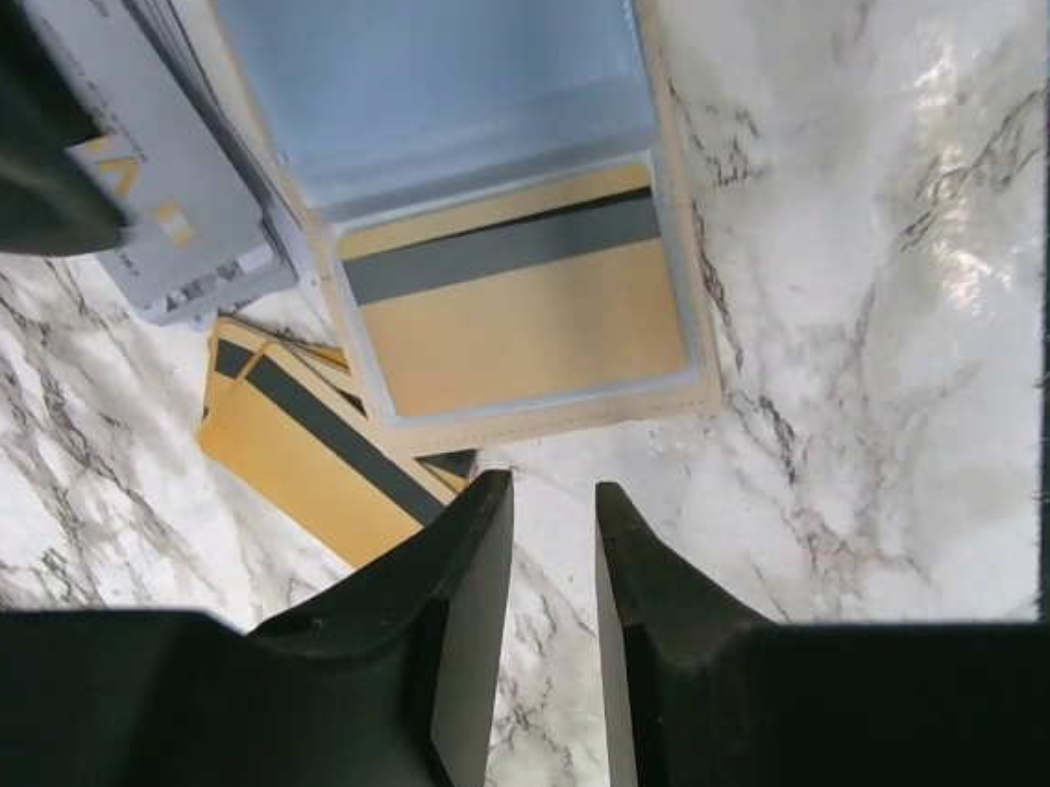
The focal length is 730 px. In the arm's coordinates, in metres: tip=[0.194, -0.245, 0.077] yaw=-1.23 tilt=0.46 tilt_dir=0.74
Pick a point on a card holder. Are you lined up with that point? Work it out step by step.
Card holder: pixel (573, 422)
Where the gripper would land: (593, 390)
Offset right in the picture: about -0.006 m
Offset up in the picture: about -0.015 m
Picture right, in the arm's axes = (cos(yaw), sin(yaw)) = (cos(-1.23), sin(-1.23)) = (0.334, -0.942)
Picture up, in the arm's axes = (-sin(yaw), cos(yaw)) = (0.942, 0.334)
Move = offset right * picture right + offset up * picture up = -0.006 * (0.334, -0.942) + (-0.015) * (0.942, 0.334) = (-0.016, 0.001) m
Goal = tip + move = (0.194, -0.245) + (-0.016, 0.001) = (0.178, -0.244) m
Length of the move = sqrt((-0.016)^2 + 0.001^2) = 0.016 m
Lined up (within 0.02 m)? 0.016 < 0.02, so yes
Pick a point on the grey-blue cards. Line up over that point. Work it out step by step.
Grey-blue cards: pixel (167, 161)
Where the gripper would land: (593, 390)
Offset right in the picture: about -0.116 m
Offset up in the picture: about 0.057 m
Picture right, in the arm's axes = (cos(yaw), sin(yaw)) = (cos(-1.23), sin(-1.23)) = (0.334, -0.942)
Picture up, in the arm's axes = (-sin(yaw), cos(yaw)) = (0.942, 0.334)
Move = offset right * picture right + offset up * picture up = -0.116 * (0.334, -0.942) + 0.057 * (0.942, 0.334) = (0.015, 0.128) m
Goal = tip + move = (0.194, -0.245) + (0.015, 0.128) = (0.209, -0.117) m
Length of the move = sqrt(0.015^2 + 0.128^2) = 0.129 m
Lined up before the move (within 0.02 m)? 0.129 >= 0.02, so no
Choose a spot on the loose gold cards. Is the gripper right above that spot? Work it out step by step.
Loose gold cards: pixel (315, 447)
Where the gripper would land: (593, 390)
Offset right in the picture: about -0.090 m
Offset up in the picture: about -0.031 m
Picture right, in the arm's axes = (cos(yaw), sin(yaw)) = (cos(-1.23), sin(-1.23)) = (0.334, -0.942)
Picture up, in the arm's axes = (-sin(yaw), cos(yaw)) = (0.942, 0.334)
Move = offset right * picture right + offset up * picture up = -0.090 * (0.334, -0.942) + (-0.031) * (0.942, 0.334) = (-0.059, 0.074) m
Goal = tip + move = (0.194, -0.245) + (-0.059, 0.074) = (0.135, -0.171) m
Length of the move = sqrt((-0.059)^2 + 0.074^2) = 0.095 m
Lined up (within 0.02 m)? 0.095 >= 0.02, so no
